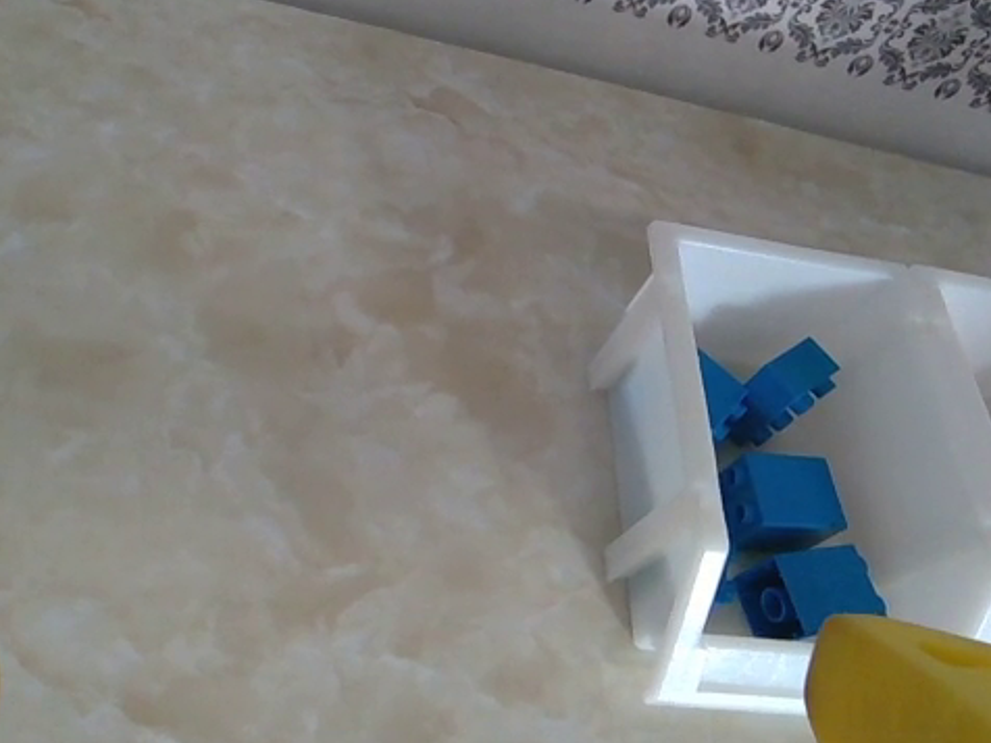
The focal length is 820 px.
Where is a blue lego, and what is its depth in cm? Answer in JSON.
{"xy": [790, 592], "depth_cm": 31.0}
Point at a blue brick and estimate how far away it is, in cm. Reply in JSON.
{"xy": [794, 379], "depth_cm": 34.7}
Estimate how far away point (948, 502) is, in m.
0.303
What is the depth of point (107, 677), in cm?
28.2
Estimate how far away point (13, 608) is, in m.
0.287
